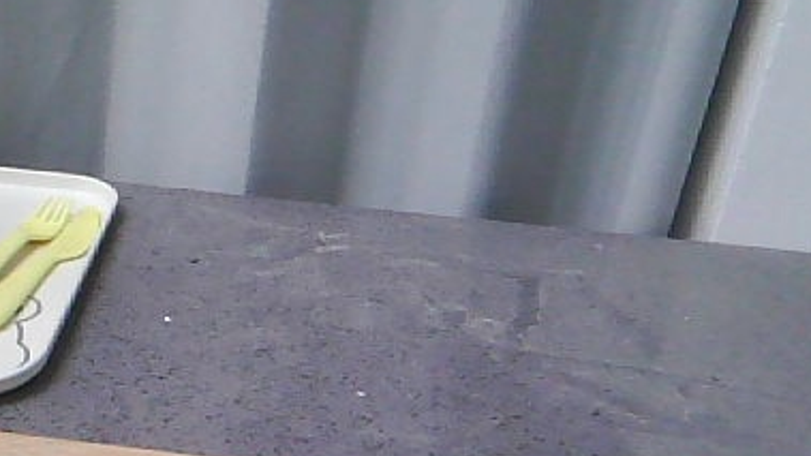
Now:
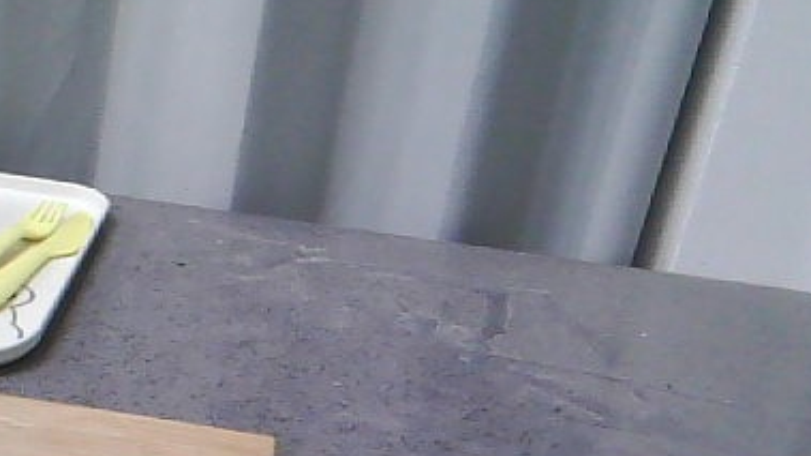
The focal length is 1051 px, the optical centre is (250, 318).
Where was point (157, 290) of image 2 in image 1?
[169, 293]
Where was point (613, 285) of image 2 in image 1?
[650, 262]
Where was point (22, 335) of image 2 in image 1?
[28, 356]
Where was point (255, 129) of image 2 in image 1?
[268, 108]
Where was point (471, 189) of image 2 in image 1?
[498, 161]
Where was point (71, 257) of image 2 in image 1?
[79, 260]
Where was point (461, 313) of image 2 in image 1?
[490, 303]
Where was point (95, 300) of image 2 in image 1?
[104, 309]
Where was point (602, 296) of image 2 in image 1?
[639, 275]
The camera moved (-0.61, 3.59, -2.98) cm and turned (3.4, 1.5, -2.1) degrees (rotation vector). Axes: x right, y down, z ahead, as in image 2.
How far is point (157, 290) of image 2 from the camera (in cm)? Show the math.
Match in image 1: (169, 293)
Lens distortion: small
Without the rotation = (169, 293) rotated by (-3.4, -1.5, 2.1) degrees = (141, 352)
Parallax in y = 352 - 290 = 62 px
Pixels from centre = 352 - 318 = 34 px
Depth = (focal length * move down - pixels from centre * move ahead) / parallax = (1051 * 3.59 - 34 * (-2.98)) / 62 = (3773.09 - (-101.32)) / 62 = 3874.41 / 62 = 62.5 cm
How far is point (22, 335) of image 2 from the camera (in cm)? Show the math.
Match in image 1: (28, 356)
Lens distortion: small
Without the rotation = (28, 356) rotated by (-3.4, -1.5, 2.1) degrees = (-4, 410)
Parallax in y = 410 - 335 = 75 px
Pixels from centre = 410 - 318 = 92 px
Depth = (focal length * move down - pixels from centre * move ahead) / parallax = (1051 * 3.59 - 92 * (-2.98)) / 75 = (3773.09 - (-274.16)) / 75 = 4047.25 / 75 = 54.0 cm
